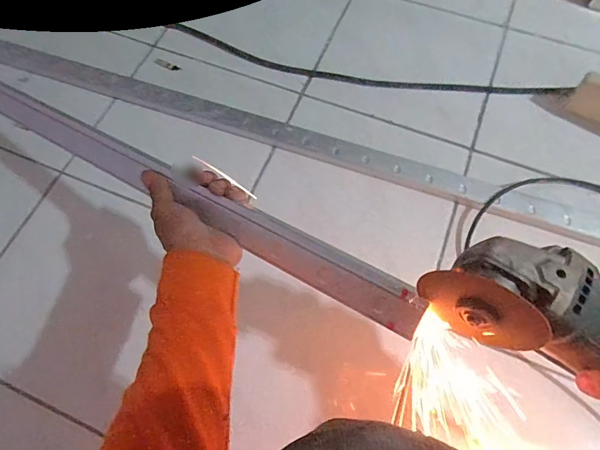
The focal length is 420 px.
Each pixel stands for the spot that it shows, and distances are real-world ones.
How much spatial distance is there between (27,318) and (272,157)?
0.425 meters

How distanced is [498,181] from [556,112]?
18.2cm

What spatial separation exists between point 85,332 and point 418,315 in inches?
18.36

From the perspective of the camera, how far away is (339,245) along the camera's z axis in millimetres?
631

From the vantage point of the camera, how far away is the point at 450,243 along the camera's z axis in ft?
2.105

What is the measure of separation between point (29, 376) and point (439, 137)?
0.699 metres

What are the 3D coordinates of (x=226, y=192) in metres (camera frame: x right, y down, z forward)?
(-0.072, -0.032, 0.408)

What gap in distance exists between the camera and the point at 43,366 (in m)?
0.539

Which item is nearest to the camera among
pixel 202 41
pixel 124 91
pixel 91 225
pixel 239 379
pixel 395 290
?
pixel 395 290

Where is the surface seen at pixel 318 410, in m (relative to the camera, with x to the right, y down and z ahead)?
(0.023, 0.240, 0.545)

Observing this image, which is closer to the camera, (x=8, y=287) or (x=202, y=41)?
(x=8, y=287)

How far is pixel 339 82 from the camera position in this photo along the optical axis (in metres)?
0.749

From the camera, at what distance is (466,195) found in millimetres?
650

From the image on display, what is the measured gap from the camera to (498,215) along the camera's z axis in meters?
0.641

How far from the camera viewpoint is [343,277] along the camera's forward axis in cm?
36.7

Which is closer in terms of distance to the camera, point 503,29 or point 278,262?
point 278,262

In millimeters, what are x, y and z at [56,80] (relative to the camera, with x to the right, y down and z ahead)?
(-419, -249, 698)

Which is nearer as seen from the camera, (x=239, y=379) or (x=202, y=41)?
(x=239, y=379)

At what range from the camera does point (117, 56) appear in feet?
2.436

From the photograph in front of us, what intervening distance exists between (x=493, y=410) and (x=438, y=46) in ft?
2.036

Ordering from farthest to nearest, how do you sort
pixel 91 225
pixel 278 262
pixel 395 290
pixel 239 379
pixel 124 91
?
pixel 124 91 → pixel 91 225 → pixel 239 379 → pixel 278 262 → pixel 395 290

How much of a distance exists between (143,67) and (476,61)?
23.56 inches

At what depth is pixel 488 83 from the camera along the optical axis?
754 millimetres
